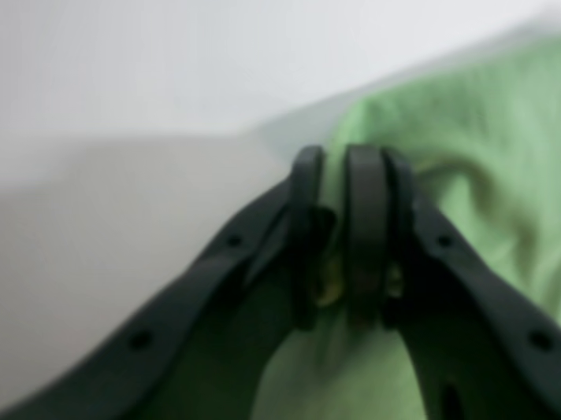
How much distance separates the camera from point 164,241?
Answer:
0.118 metres
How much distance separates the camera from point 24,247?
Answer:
0.118 metres
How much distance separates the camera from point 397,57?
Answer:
0.113 metres
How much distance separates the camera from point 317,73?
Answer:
0.114 metres
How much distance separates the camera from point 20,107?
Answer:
0.115 metres
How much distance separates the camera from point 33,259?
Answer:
0.119 metres
